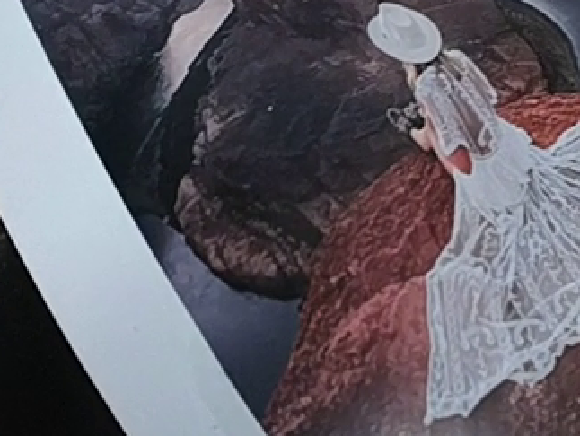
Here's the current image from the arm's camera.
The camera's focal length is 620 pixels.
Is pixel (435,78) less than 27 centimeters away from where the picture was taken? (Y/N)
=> Y
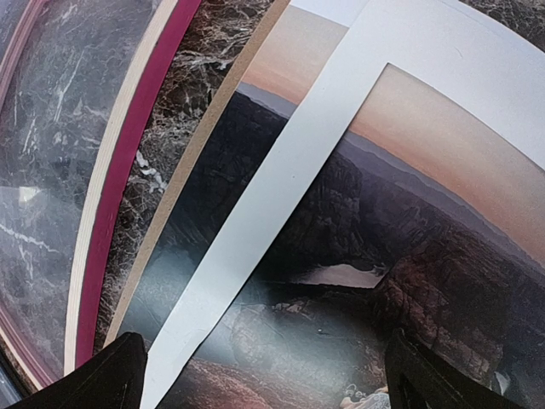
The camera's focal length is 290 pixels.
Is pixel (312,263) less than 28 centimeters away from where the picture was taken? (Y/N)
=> Y
